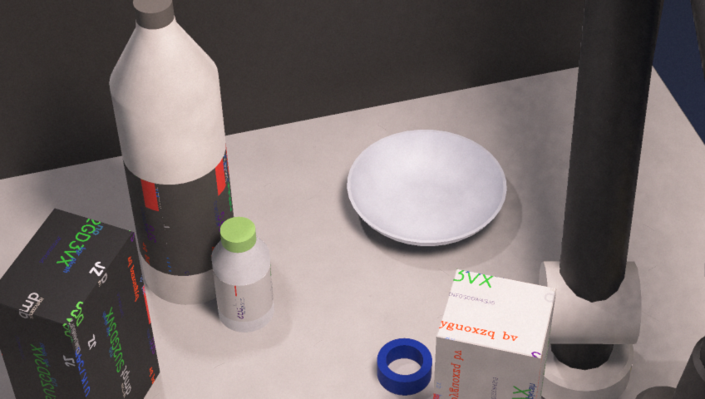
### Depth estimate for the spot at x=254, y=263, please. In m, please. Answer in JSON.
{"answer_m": 1.18}

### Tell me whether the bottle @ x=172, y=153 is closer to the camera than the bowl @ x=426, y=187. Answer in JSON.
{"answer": true}

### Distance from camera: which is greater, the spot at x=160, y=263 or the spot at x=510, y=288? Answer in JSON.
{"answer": "spot at x=160, y=263"}

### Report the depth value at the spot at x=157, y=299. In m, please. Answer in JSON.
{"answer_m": 1.26}

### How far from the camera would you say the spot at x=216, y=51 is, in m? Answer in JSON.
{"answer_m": 1.33}

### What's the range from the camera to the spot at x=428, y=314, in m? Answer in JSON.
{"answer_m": 1.25}

